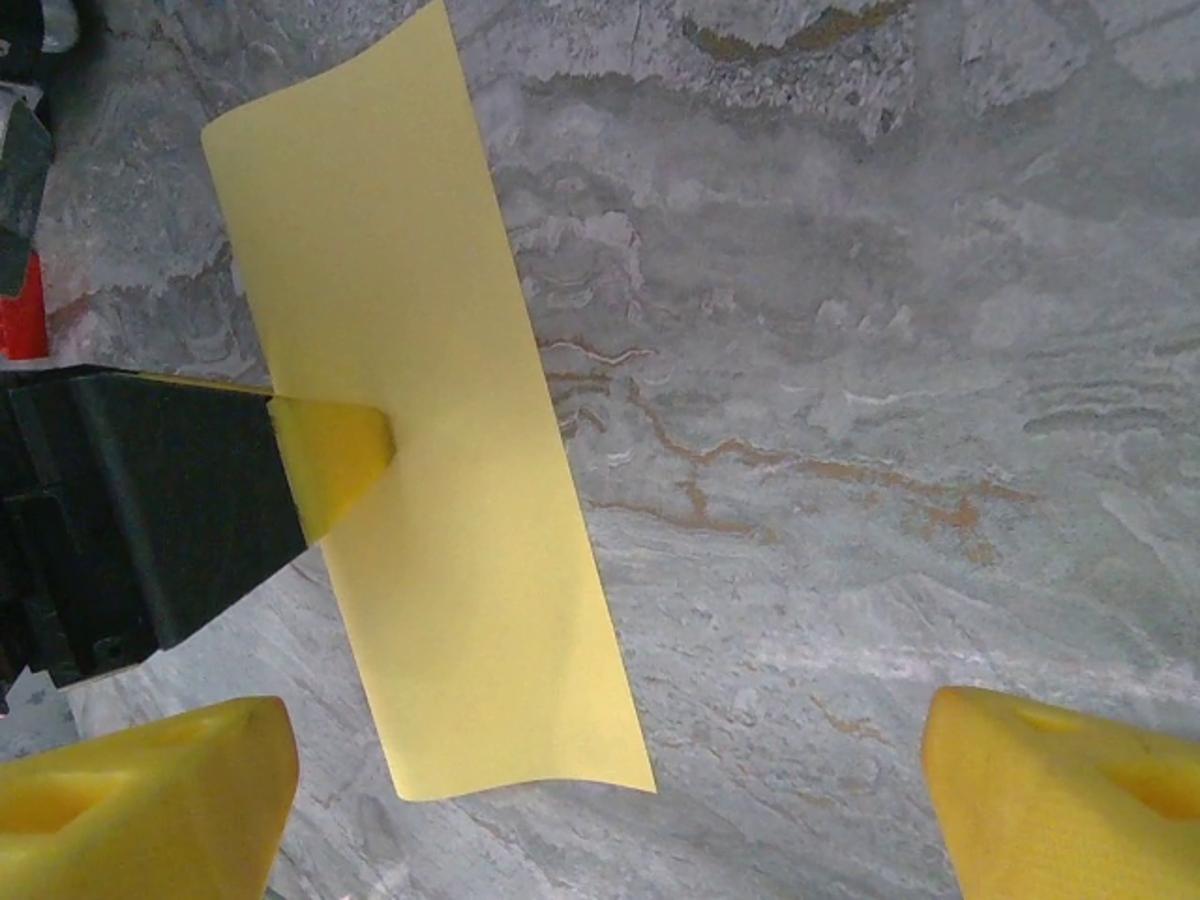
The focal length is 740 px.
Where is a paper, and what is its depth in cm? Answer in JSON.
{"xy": [351, 179], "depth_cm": 20.4}
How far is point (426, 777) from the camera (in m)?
0.25
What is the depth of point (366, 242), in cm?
20.5
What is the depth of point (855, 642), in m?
0.14
